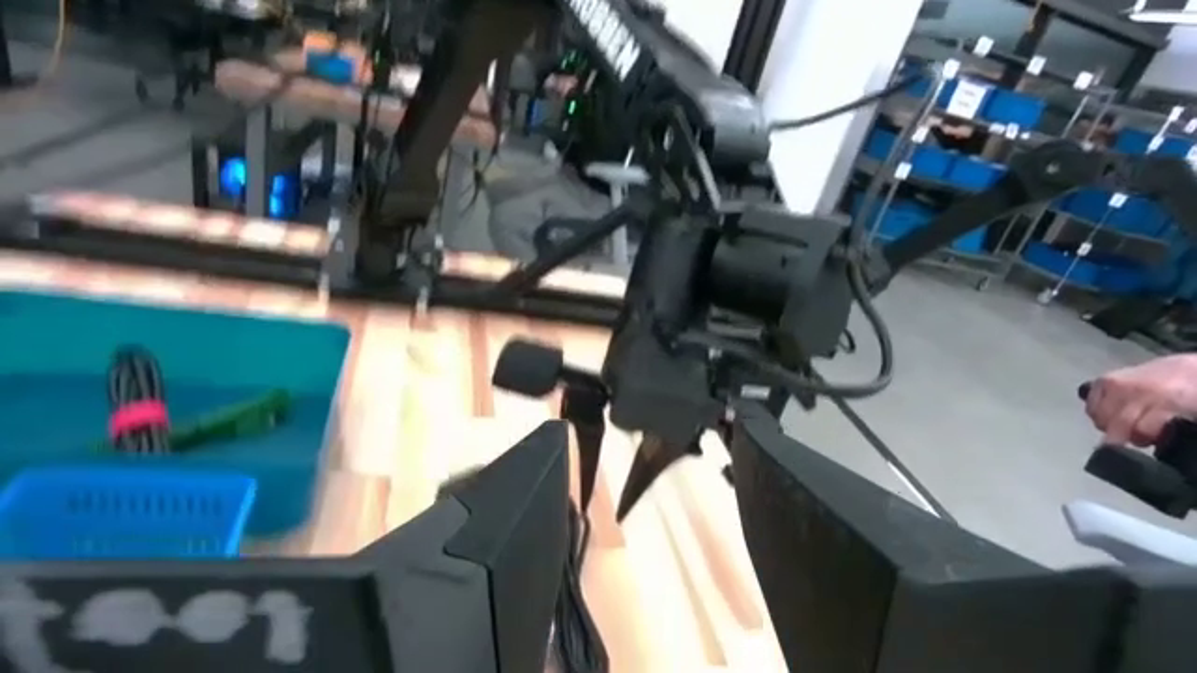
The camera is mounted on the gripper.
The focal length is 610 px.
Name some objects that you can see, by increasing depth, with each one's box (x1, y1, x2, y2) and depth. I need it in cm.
- blue plastic basket: [0, 467, 256, 561], 32.5 cm
- black cable bundle: [108, 346, 170, 454], 41.2 cm
- blue storage bin: [0, 292, 350, 537], 46.4 cm
- blue storage bin: [980, 88, 1046, 129], 471.0 cm
- metal shelving rack: [1017, 105, 1197, 305], 483.5 cm
- blue storage bin: [1023, 241, 1148, 294], 486.7 cm

